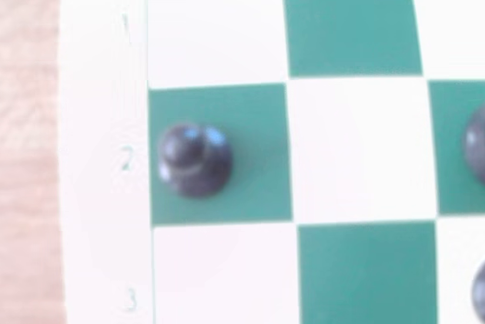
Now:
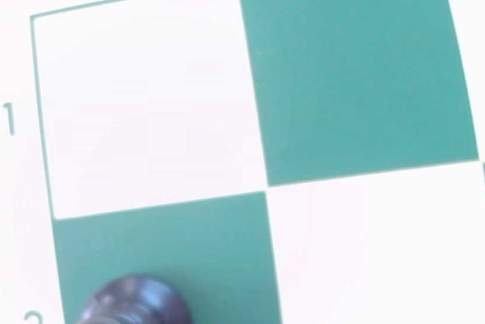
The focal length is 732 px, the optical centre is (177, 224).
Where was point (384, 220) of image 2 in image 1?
[361, 107]
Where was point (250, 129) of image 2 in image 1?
[280, 45]
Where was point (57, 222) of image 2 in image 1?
[150, 92]
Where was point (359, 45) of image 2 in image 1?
[352, 2]
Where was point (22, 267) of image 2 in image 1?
[123, 119]
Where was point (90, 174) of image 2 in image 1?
[176, 63]
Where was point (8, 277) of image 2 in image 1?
[112, 125]
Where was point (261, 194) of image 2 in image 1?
[284, 84]
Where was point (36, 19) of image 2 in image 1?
out of view
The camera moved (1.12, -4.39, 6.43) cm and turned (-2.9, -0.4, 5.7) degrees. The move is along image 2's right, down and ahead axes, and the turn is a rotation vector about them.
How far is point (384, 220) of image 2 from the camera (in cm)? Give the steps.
Same point in image 1: (361, 107)
Lens distortion: too large to triangulate
Depth by eye ≈ 11.7 cm
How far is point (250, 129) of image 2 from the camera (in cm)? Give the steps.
Same point in image 1: (280, 45)
Lens distortion: too large to triangulate
Depth by eye ≈ 12.1 cm
